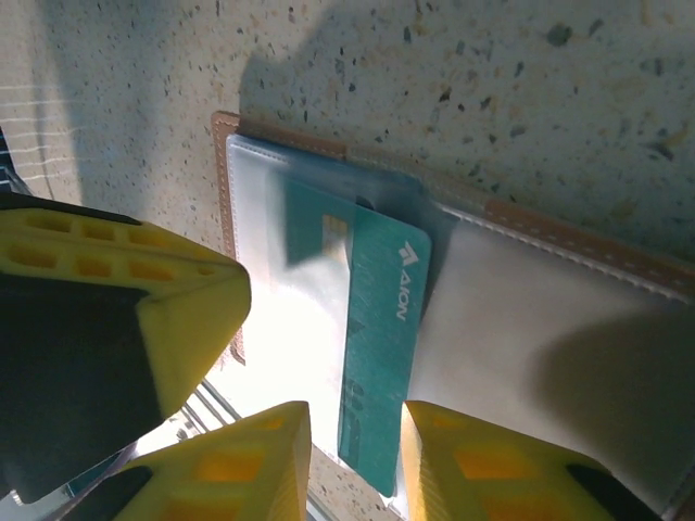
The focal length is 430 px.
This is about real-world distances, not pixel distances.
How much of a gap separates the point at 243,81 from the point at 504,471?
125mm

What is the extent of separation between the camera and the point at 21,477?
9.1 cm

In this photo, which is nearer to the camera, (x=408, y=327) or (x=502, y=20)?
(x=502, y=20)

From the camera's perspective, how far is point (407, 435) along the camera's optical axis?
3.32 inches

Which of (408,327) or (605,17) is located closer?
(605,17)

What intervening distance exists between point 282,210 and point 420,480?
3.40 inches

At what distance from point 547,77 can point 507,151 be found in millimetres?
14

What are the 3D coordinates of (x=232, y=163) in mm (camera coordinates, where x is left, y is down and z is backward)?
(40, -35, -144)

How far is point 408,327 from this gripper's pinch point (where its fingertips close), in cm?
2.8

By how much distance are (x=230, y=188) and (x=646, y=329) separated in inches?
5.07

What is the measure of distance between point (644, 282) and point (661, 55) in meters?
0.035

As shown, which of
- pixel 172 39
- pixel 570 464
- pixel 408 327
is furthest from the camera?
pixel 172 39

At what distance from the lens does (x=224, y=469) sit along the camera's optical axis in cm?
7.1

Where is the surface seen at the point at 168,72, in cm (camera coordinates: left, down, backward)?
(7.0, -7.4, -16.3)

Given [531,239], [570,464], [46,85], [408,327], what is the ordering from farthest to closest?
[46,85] → [408,327] → [531,239] → [570,464]

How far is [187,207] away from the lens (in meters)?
0.189

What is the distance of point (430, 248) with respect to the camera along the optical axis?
0.097 m

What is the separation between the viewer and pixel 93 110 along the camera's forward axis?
0.235 m

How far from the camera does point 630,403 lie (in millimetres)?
77

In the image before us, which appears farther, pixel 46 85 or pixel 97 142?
pixel 46 85

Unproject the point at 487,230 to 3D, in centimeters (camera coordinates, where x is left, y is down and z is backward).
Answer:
(-2.9, -0.7, -8.8)

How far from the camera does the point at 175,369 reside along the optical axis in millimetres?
100

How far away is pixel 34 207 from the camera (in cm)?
10.8

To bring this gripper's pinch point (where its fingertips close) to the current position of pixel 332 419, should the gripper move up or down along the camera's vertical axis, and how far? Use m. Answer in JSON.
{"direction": "down", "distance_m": 0.020}

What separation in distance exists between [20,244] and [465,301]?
9.8 centimetres

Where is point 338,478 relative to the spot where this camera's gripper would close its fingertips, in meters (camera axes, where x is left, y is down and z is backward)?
(0.006, 0.051, -0.077)

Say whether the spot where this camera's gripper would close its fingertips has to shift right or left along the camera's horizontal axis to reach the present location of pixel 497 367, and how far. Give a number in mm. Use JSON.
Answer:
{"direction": "right", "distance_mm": 32}
